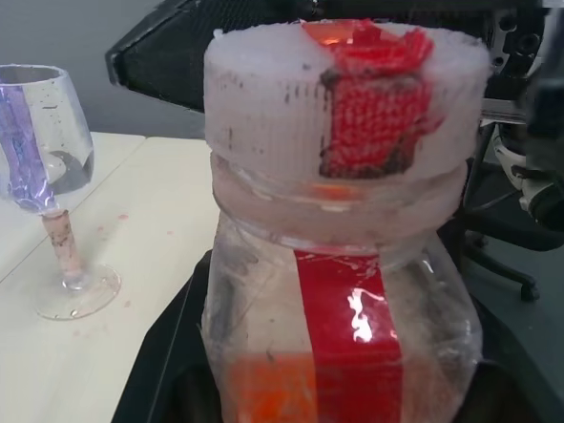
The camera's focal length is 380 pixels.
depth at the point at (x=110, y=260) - 358 millimetres.
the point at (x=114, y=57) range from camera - 72 millimetres.
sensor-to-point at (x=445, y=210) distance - 64 millimetres.
